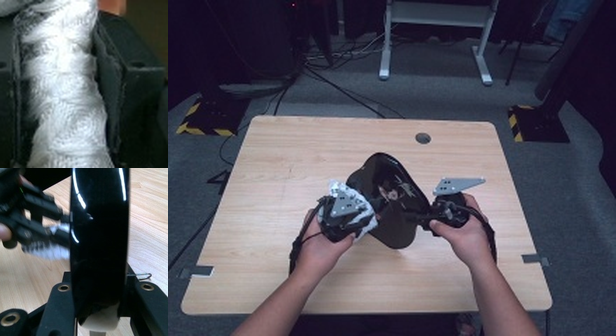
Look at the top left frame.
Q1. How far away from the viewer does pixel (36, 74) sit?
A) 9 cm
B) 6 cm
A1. A

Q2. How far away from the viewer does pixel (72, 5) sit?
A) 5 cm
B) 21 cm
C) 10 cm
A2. C

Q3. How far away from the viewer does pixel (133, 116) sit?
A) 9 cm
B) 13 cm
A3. A

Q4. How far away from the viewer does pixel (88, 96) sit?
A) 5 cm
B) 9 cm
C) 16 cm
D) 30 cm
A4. B

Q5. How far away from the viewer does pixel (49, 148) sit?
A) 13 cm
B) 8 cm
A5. B

